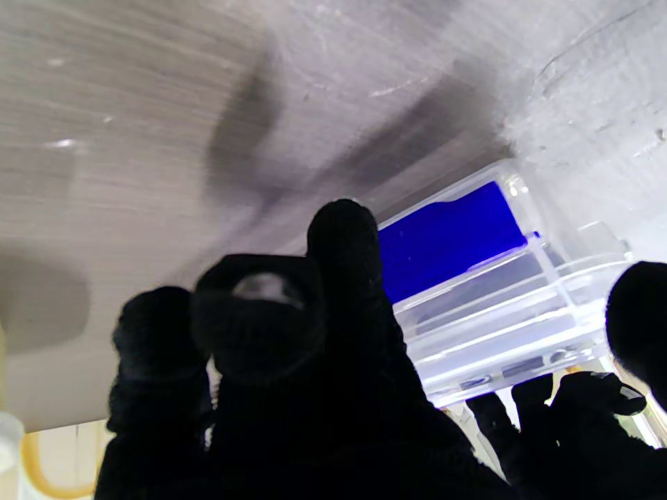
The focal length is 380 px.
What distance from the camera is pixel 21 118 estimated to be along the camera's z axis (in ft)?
0.29

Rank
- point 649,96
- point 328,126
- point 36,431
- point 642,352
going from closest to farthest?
point 642,352 < point 328,126 < point 649,96 < point 36,431

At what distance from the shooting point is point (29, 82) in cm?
8.3

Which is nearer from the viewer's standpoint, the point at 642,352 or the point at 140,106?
the point at 642,352

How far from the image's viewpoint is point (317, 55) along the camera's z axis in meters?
0.10

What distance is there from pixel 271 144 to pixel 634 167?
0.765ft

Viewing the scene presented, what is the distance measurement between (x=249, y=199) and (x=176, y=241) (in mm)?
37

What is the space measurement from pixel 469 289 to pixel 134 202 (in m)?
0.13

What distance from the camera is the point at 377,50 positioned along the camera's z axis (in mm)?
106

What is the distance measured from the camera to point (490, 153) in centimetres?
17.0

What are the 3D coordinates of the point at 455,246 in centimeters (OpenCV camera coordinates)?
(4.5, -0.1, 14.4)

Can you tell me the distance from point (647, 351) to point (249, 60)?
10.5 cm

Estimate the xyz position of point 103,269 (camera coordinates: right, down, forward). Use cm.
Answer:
(-9.7, 0.8, 15.6)

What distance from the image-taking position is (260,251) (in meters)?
0.18

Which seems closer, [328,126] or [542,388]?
[328,126]

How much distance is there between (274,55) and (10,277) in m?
0.13

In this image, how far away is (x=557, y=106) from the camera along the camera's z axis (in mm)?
156

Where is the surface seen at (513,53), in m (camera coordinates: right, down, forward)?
(0.058, -0.063, 0.124)

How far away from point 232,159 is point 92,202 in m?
0.05

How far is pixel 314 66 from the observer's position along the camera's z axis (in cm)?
10.4

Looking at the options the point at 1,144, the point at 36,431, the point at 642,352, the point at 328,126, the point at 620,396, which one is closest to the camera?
the point at 642,352

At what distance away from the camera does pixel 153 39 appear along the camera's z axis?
0.08 meters

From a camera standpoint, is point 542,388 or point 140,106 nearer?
point 140,106
